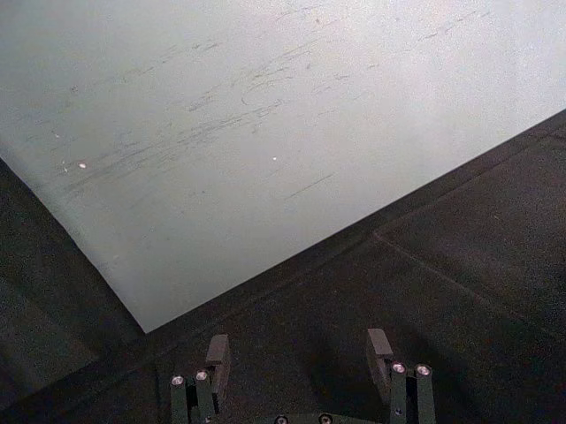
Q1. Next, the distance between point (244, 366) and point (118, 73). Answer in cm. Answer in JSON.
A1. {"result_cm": 51.0}

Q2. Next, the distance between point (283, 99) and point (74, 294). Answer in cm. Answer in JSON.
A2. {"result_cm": 51.5}

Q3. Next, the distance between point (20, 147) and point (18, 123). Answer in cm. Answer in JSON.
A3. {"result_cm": 3.8}

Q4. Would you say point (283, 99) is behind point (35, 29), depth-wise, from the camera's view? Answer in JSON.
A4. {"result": true}

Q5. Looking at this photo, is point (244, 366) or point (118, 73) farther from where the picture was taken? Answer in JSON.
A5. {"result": "point (118, 73)"}

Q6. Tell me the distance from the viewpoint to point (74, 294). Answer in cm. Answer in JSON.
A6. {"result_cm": 59.0}

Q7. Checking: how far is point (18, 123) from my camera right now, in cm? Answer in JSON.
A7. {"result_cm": 55.1}

